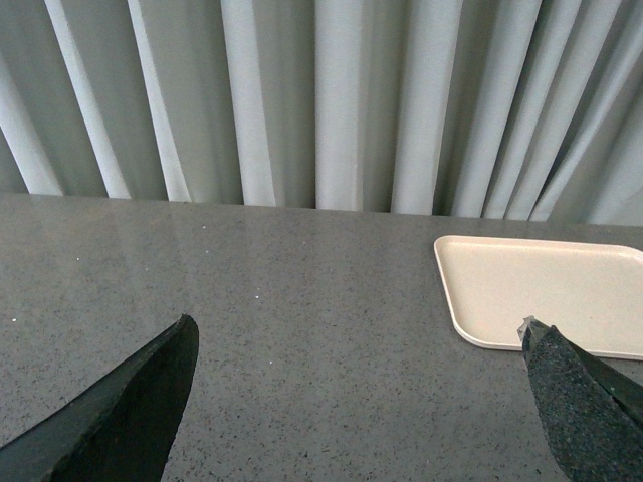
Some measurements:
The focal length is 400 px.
Now find how far the point at (634, 226) is from the plate at pixel (549, 292). [cm] Answer in a sentence.
A string stretched from the plate at pixel (549, 292) to the point at (634, 226) would measure 30.3 cm.
Now find how far the point at (158, 297) is from the point at (450, 205). [cm] Answer in a sentence.
A string stretched from the point at (450, 205) to the point at (158, 297) would measure 49.9 cm.
Now find how far the point at (223, 157) is from the point at (111, 134). [cm] Answer in a sentence.
A string stretched from the point at (111, 134) to the point at (223, 157) would measure 18.3 cm.
Now find how far the point at (625, 57) is from the point at (478, 177). [cm] Answer in a sentence.
A string stretched from the point at (478, 177) to the point at (625, 57) would measure 23.1 cm.
How much farther away does the point at (223, 157) sit than the plate at pixel (549, 292) in cm? Answer in a sentence.
How much farther the point at (223, 157) is than the plate at pixel (549, 292) from the camera: 20.2 cm.
